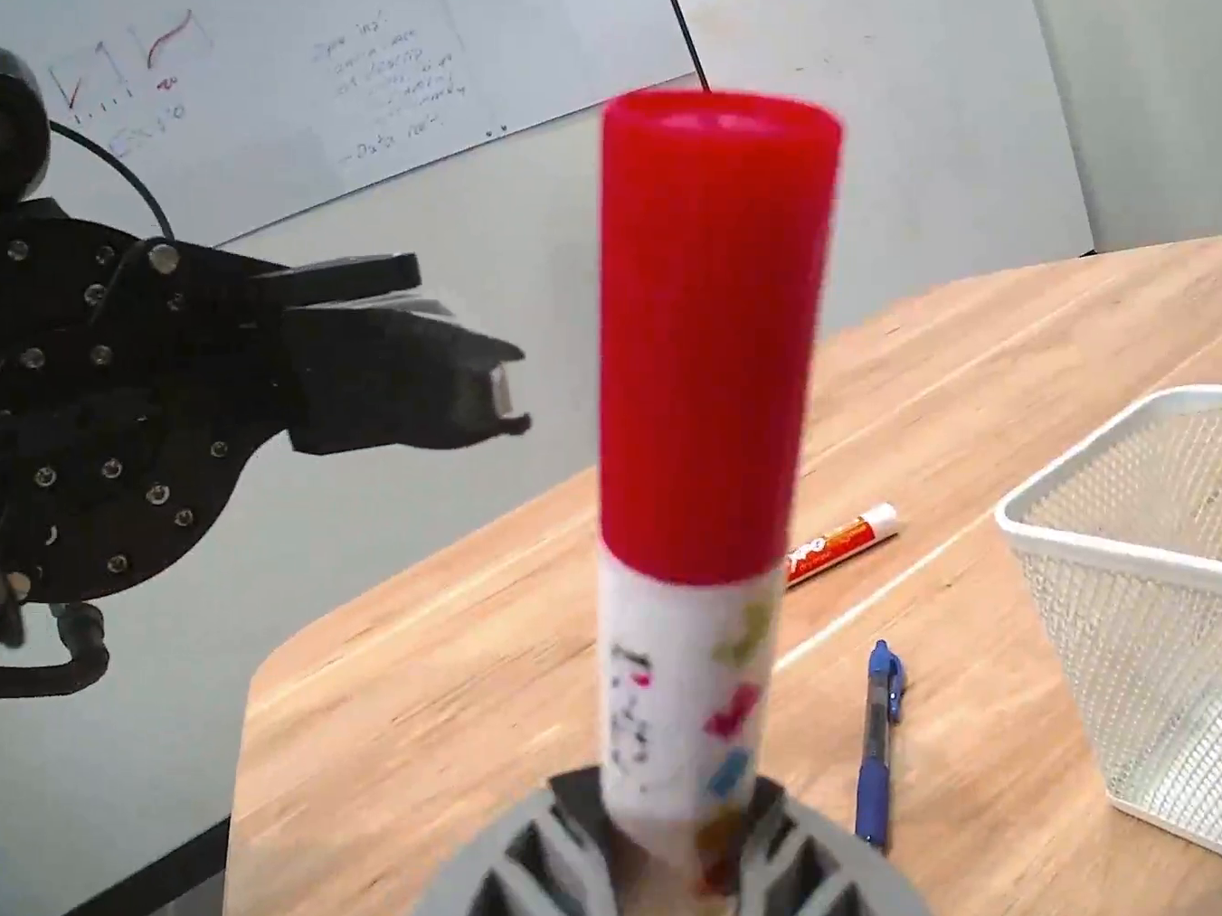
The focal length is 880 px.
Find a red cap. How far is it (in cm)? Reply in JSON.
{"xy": [719, 184], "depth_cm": 6.0}
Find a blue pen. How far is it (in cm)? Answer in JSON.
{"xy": [879, 795], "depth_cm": 30.6}
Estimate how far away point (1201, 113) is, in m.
2.279
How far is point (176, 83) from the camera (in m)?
1.635
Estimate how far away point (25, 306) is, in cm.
16.0
